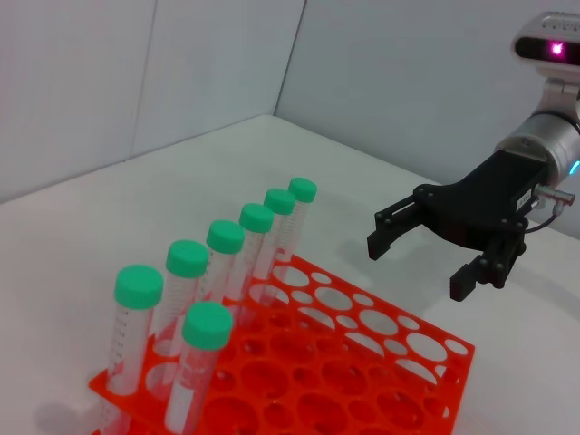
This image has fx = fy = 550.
**Question:** How far off is the spot at [542, 401] from whoever took this picture in metres? Just the number.
**Answer:** 0.448

**Question:** Which lies at a shorter distance from the camera: the spot at [290, 189] or the spot at [368, 154]?
**Answer:** spot at [290, 189]

**Question:** How far off is the spot at [360, 282] from whoever took this picture in metres? Just the number.
**Answer:** 0.531

**Question:** The spot at [268, 300] and the spot at [157, 41]: how much farther off is the second one in metres? Just the number.
**Answer:** 0.177

**Question:** Compute the norm of the vector from the spot at [360, 282] to the spot at [268, 300]. In metres, please. Just the number.
**Answer:** 0.159

**Question:** How far off is the spot at [55, 152] from whoever took this picture in metres? Just the number.
**Answer:** 0.514

**Question:** Estimate the true distance between the spot at [157, 41] and the spot at [290, 189]. In metres, please. Just the number.
**Answer:** 0.279

